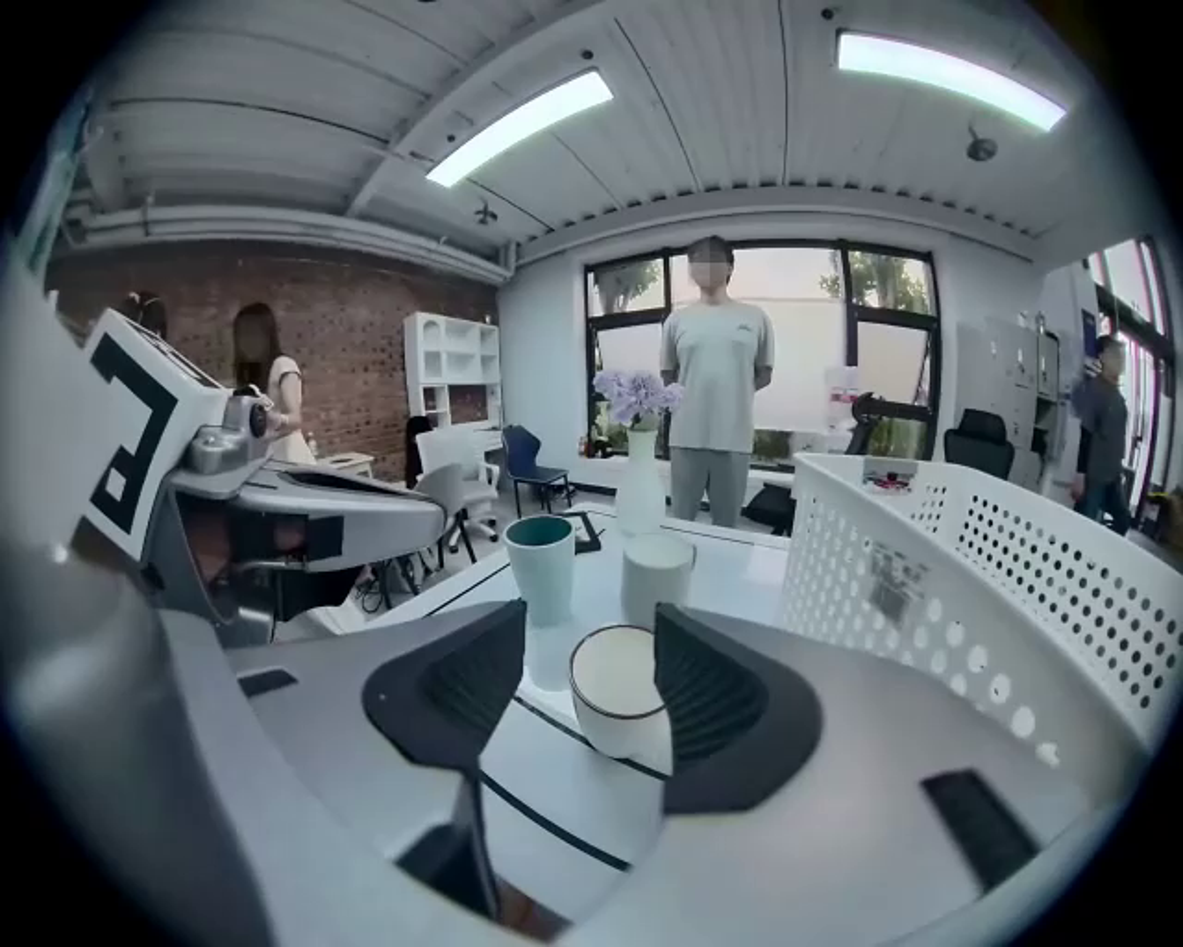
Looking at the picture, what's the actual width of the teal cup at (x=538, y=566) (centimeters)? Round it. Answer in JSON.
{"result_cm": 6}
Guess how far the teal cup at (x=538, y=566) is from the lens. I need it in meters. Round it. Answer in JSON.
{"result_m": 0.28}
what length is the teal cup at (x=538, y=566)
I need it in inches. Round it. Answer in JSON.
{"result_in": 5}
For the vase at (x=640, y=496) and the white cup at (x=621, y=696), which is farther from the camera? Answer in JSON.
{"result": "vase"}
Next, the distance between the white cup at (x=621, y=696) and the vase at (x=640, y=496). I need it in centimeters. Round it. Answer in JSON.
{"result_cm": 40}
